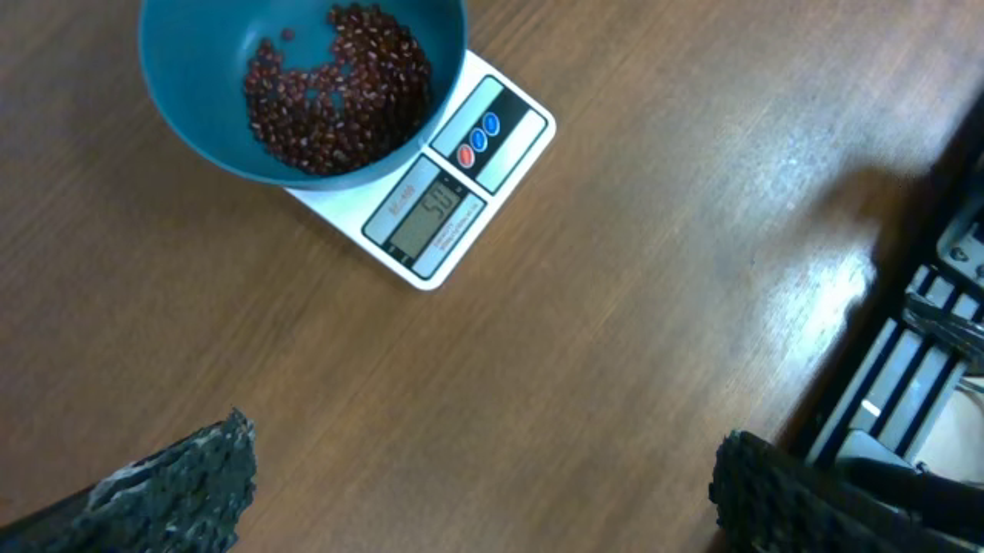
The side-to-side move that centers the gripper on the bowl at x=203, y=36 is 17 cm left.
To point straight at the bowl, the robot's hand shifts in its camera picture up.
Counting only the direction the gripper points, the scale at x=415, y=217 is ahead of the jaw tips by 24 cm.
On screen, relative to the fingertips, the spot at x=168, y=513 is lower.
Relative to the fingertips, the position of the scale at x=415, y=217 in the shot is higher.
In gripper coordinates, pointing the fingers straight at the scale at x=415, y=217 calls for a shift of 5 cm left and 4 cm down.
